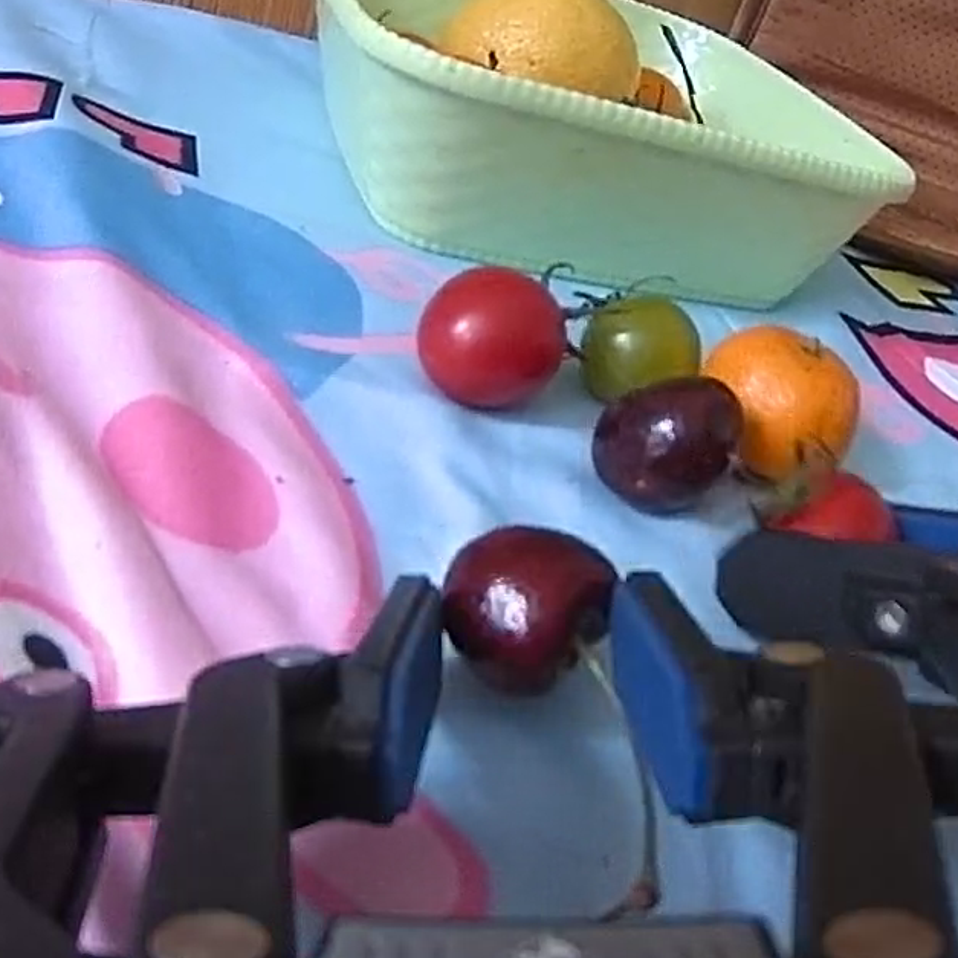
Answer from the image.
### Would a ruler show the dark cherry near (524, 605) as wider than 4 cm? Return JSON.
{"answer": false}

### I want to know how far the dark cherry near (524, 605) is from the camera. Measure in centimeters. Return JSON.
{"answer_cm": 14.9}

